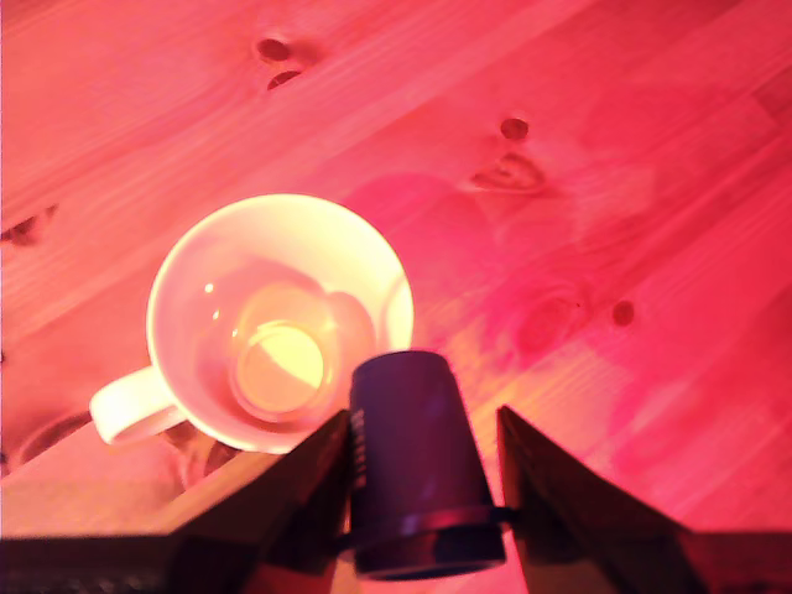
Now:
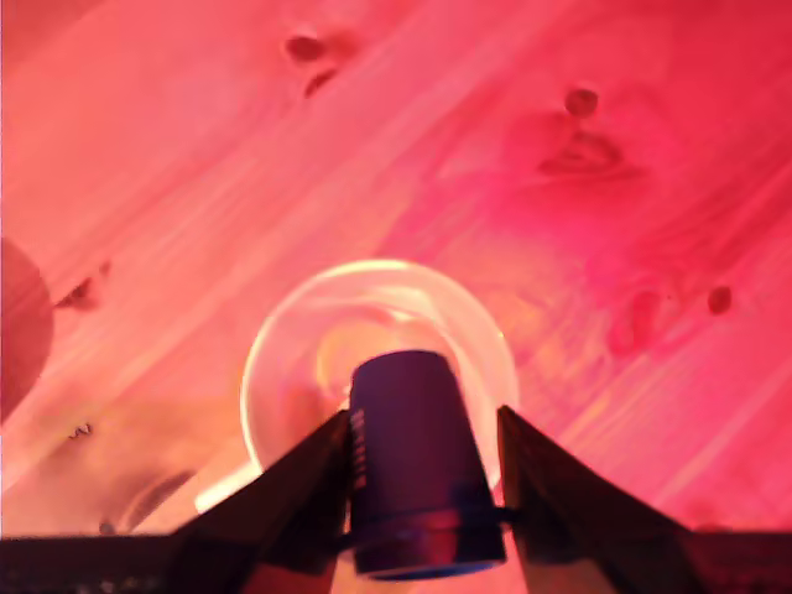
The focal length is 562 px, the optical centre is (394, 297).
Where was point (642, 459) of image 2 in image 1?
hidden
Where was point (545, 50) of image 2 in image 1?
[487, 82]
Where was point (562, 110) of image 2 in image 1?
[497, 133]
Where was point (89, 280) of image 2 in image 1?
[34, 218]
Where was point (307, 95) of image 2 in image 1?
[270, 88]
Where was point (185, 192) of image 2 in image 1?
[141, 153]
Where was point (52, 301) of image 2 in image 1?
out of view
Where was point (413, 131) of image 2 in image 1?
[363, 131]
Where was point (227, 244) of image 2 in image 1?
[172, 204]
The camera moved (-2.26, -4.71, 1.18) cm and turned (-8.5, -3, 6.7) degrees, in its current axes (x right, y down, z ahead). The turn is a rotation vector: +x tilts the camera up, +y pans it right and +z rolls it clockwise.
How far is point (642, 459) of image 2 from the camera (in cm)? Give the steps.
Same point in image 1: hidden, so can't triangulate
Depth by eye ≈ 24.5 cm
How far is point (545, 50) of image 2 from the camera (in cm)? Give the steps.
Same point in image 1: (487, 82)
Lens distortion: small
Corrected for the turn = (487, 82) rotated by (8.5, 3, -6.7) degrees = (492, -35)
Disparity in y = -35 − 50 = -85 px
Pixels from centre = -35 − 297 = -332 px
Depth = (focal length × move down − pixels from centre × move ahead) ÷ disparity = (562 × (-4.71) − (-332) × 1.18) ÷ (-85) = (-2647.02 − (-391.76)) ÷ (-85) = -2255.26 ÷ (-85) = 26.5 cm
